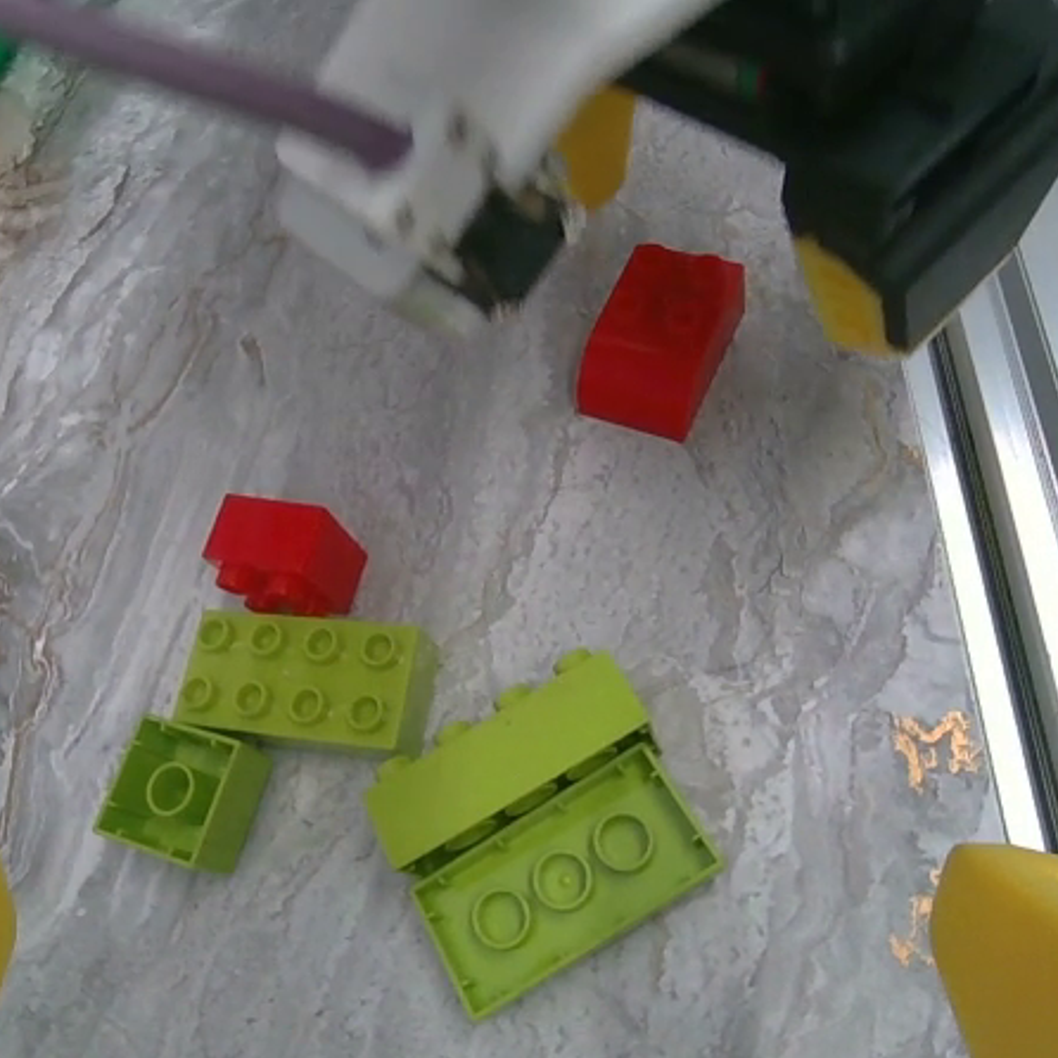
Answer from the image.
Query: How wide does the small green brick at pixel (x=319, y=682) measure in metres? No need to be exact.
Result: approximately 0.03 meters
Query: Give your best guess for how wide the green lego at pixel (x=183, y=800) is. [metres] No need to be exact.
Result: approximately 0.04 meters
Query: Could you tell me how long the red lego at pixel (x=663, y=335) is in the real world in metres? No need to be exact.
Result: approximately 0.05 meters
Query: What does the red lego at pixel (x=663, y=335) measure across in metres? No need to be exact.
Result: approximately 0.03 meters
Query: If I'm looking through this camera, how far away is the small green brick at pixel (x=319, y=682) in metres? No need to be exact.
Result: approximately 0.24 meters
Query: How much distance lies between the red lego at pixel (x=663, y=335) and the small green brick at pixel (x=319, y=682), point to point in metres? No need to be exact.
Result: approximately 0.13 meters
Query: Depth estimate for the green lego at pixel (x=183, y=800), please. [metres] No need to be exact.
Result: approximately 0.23 meters
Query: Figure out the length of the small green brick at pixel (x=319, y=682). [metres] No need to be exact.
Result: approximately 0.07 meters
